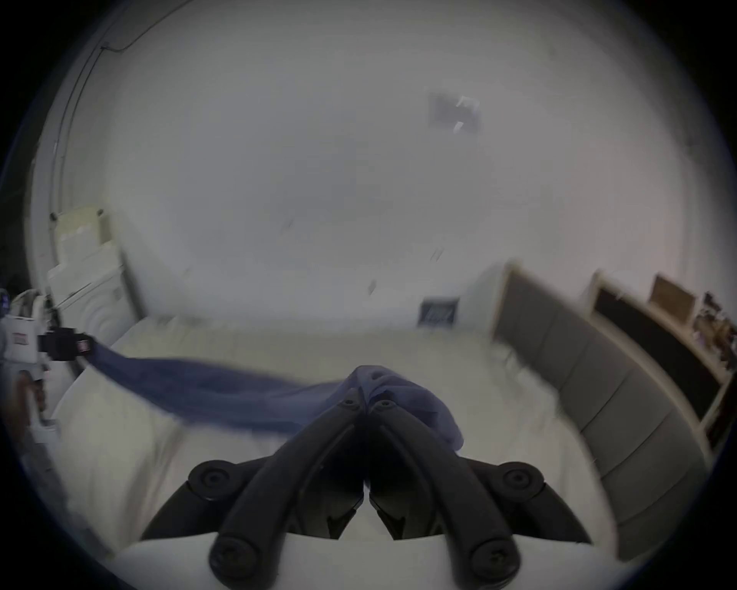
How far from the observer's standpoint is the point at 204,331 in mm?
789

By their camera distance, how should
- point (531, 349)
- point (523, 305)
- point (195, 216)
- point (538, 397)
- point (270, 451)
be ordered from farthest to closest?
point (195, 216), point (523, 305), point (531, 349), point (538, 397), point (270, 451)

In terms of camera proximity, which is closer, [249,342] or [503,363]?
[503,363]

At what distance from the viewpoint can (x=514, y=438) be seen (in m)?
0.375

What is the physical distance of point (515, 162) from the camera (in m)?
0.693

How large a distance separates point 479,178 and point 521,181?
0.228 metres

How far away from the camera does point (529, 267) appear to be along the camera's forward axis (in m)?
0.880

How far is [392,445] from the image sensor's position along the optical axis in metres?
0.066

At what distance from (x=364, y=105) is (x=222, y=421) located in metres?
1.140

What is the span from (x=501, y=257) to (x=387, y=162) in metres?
0.643

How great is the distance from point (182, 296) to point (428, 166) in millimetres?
1437

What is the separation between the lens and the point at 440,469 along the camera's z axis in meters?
0.048

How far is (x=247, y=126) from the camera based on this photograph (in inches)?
25.28

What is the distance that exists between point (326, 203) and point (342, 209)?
0.221ft

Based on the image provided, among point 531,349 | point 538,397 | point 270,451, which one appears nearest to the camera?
point 270,451

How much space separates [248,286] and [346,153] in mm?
731

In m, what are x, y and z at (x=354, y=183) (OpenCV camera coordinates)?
(-0.055, -0.426, 0.764)

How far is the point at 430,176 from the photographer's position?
2.450ft

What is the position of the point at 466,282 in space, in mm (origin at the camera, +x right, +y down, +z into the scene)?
(443, -56, 921)

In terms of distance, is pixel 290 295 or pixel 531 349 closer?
pixel 531 349

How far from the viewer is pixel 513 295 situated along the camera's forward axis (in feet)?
2.501

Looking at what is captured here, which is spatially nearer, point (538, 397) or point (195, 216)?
point (538, 397)

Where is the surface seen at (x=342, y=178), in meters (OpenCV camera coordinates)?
(-0.100, -0.449, 0.755)
